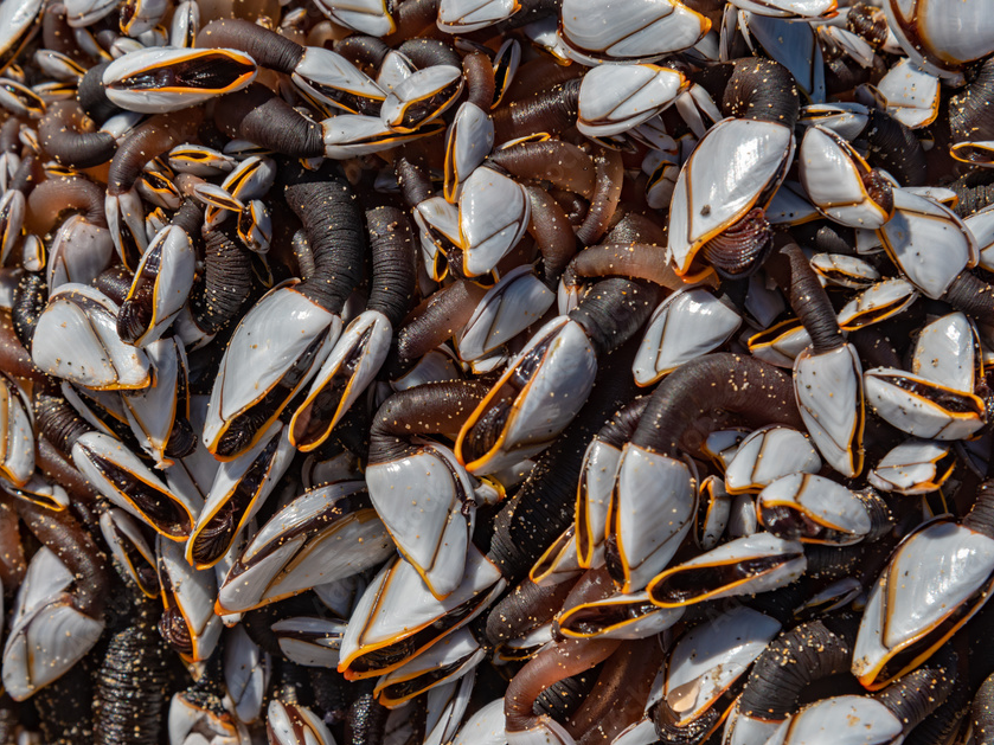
In camera coordinates, the glossy white shell seen at (x=925, y=589) has a depth of 18.8 centimetres.
